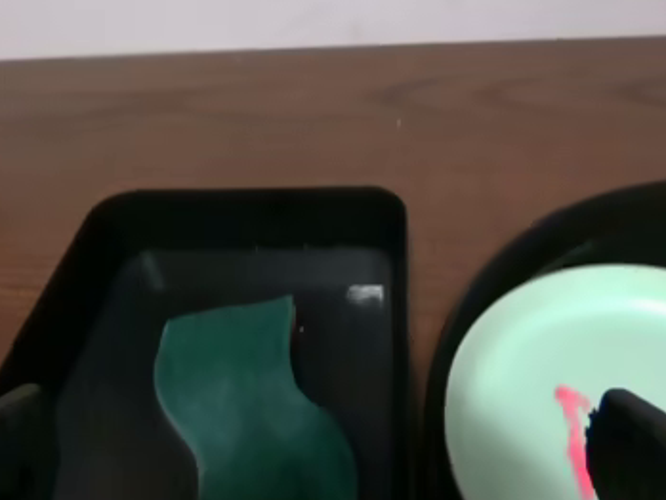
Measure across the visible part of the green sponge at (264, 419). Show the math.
Real size ~ 6.3 cm
Edge pixels: (180, 434), (325, 410)
Apparent size = sqrt((325 - 180)**2 + (434 - 410)**2) = 147 px
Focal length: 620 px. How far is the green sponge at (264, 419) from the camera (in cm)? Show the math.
Depth = focal length * real size / apparent size = 620 * 6.3 / 147 = 26.6 cm
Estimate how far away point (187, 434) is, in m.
0.264
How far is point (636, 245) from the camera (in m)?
0.355
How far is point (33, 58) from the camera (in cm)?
64.3
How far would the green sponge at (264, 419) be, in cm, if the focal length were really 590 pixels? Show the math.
Depth = focal length * real size / apparent size = 590 * 6.3 / 147 = 25.3 cm
